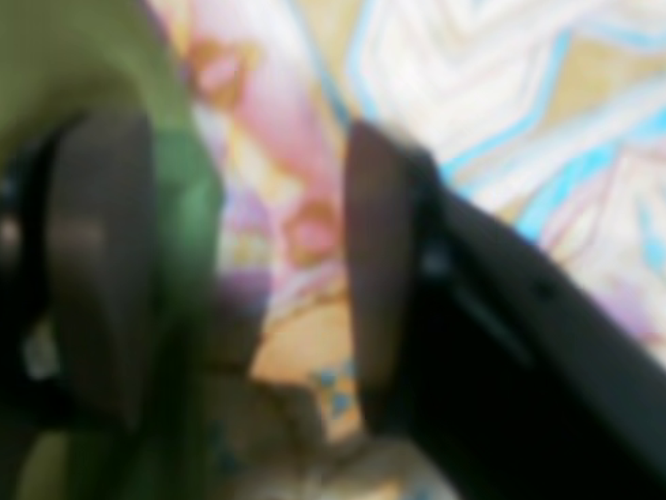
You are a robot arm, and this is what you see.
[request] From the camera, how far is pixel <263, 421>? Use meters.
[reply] It's 0.136m away.
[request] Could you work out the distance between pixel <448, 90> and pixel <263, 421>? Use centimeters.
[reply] About 6.7cm apart.
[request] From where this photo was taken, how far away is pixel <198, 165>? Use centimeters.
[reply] That's 13.1cm.
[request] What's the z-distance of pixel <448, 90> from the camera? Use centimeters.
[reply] Looks like 13.3cm.
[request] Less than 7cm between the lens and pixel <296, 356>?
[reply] no
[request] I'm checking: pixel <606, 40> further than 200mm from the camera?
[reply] no
